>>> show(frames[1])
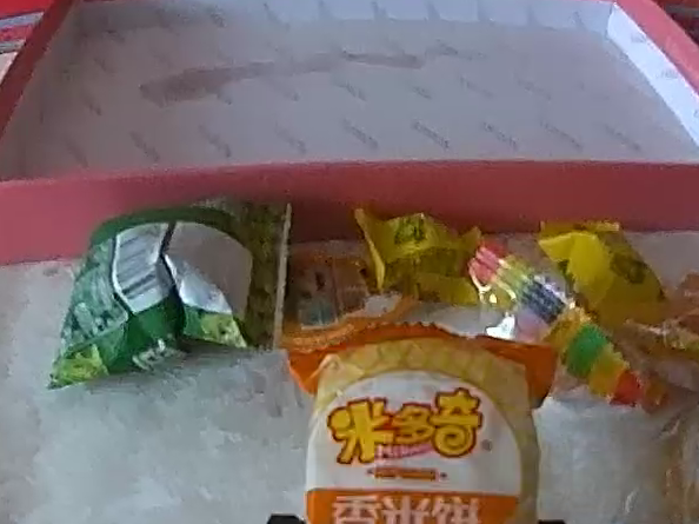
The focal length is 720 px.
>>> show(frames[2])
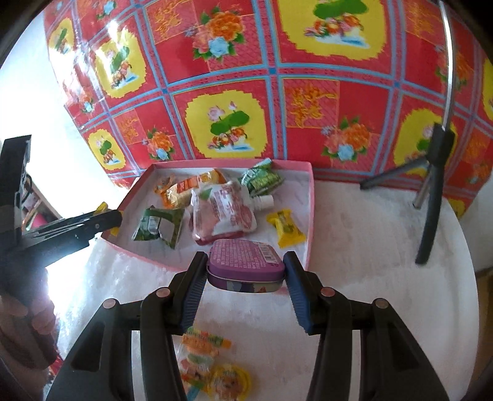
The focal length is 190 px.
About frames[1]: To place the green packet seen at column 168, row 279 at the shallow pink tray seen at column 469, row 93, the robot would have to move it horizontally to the right in the image.
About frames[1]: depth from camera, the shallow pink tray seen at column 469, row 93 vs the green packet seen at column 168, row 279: farther
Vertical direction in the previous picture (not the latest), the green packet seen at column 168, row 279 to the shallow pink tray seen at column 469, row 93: up.
